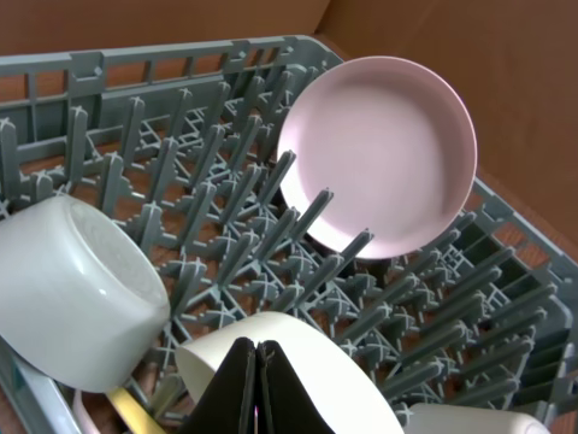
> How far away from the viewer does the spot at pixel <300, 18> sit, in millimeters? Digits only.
752
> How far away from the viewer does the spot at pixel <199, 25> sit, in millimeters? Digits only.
579
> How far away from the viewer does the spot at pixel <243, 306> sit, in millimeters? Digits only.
346
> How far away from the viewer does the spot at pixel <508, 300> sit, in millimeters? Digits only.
476
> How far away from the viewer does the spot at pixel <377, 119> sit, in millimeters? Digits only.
380
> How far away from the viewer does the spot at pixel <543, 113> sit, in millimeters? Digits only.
689
